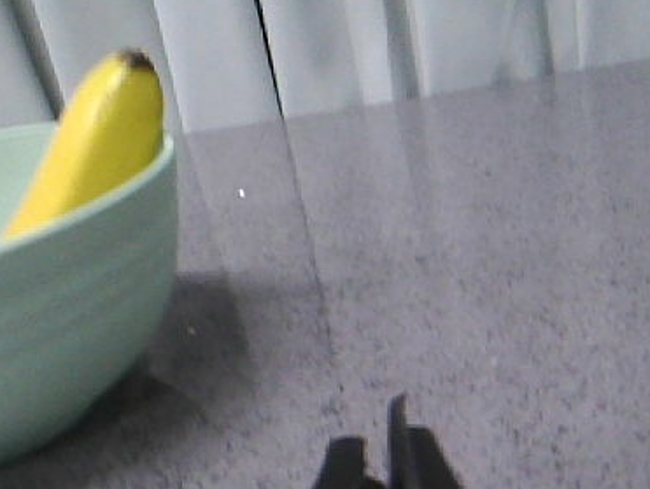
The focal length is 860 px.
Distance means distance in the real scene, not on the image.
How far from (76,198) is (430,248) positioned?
18.1 cm

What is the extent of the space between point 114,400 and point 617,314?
20.7cm

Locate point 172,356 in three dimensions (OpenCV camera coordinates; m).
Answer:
(-0.067, 0.049, 0.383)

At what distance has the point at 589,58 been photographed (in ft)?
2.405

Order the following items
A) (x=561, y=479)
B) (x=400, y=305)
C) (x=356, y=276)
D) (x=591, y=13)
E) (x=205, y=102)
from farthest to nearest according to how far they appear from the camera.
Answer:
(x=205, y=102)
(x=591, y=13)
(x=356, y=276)
(x=400, y=305)
(x=561, y=479)

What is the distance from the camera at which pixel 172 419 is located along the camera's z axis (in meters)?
0.335

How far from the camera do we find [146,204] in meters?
0.301

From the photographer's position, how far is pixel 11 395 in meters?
0.281

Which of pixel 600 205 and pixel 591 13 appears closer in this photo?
pixel 600 205

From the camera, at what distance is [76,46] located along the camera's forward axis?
29.87 inches

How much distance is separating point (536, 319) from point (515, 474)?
3.93 inches

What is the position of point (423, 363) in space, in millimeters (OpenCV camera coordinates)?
(39, 47, 339)

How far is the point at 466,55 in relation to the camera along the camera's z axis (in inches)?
29.05

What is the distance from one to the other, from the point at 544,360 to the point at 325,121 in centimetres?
44.1

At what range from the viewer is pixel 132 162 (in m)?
0.348

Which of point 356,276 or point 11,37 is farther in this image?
point 11,37

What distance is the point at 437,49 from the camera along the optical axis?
73.7 centimetres

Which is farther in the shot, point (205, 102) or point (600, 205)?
point (205, 102)

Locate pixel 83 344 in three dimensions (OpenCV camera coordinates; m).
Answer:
(-0.080, 0.033, 0.292)

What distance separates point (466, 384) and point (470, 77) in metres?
0.476

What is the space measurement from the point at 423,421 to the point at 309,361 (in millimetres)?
69

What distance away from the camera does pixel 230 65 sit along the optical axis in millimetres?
755

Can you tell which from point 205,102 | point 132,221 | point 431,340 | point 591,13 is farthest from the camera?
point 205,102
